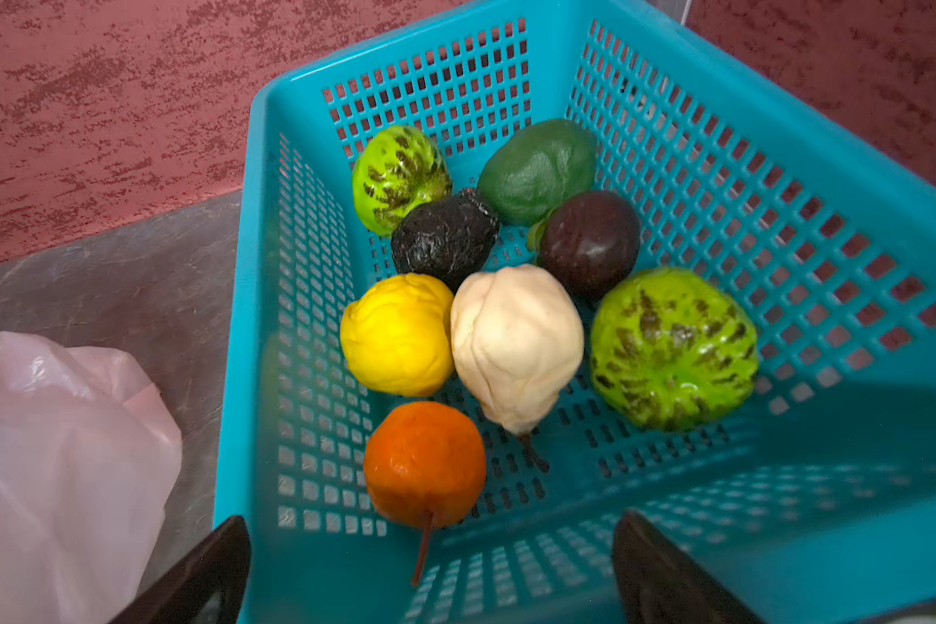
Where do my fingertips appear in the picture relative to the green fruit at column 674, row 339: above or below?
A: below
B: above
A
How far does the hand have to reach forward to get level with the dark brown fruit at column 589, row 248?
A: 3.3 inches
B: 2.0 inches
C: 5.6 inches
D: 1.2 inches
C
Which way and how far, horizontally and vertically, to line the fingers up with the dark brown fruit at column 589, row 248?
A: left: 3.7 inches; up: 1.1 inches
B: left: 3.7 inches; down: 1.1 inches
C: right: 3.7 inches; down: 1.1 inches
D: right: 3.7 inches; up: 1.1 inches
D
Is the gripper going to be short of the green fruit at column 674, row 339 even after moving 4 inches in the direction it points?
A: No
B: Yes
A
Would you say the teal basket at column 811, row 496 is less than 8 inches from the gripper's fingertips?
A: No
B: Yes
B
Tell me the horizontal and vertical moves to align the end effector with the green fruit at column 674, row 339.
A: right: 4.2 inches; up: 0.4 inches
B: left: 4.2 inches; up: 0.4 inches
A
